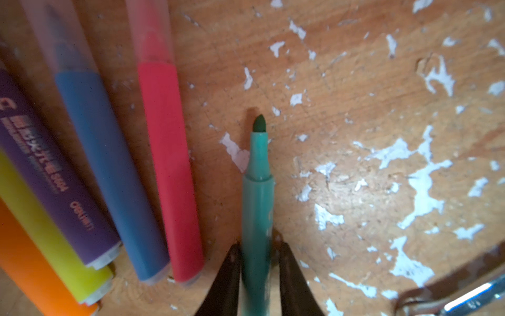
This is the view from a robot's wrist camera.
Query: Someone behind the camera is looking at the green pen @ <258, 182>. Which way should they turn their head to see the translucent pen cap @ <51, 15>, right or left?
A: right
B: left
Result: B
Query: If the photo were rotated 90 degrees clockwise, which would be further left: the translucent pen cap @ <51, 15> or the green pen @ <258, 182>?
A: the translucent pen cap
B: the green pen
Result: B
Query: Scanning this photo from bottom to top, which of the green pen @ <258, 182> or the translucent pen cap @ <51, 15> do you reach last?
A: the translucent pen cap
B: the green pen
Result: A
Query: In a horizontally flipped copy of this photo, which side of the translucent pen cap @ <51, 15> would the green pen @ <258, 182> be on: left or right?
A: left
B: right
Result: A
